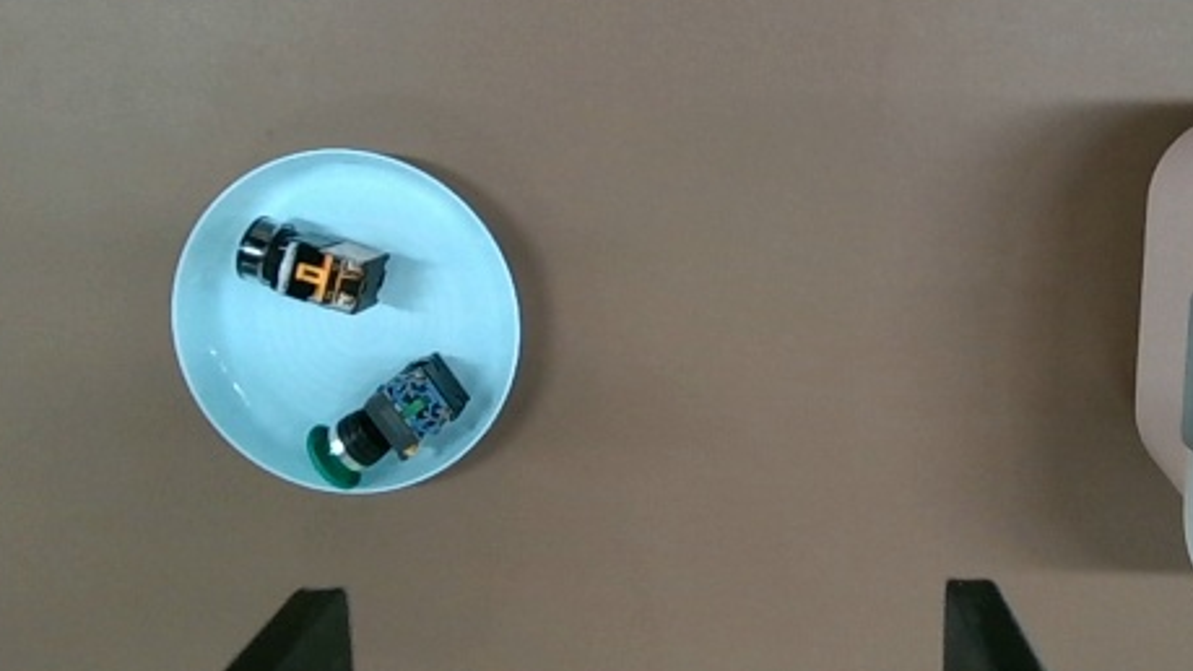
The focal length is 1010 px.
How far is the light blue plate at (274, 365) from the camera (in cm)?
54.3
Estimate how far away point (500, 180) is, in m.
0.533
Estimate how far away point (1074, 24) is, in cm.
51.1
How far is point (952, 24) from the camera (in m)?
0.514
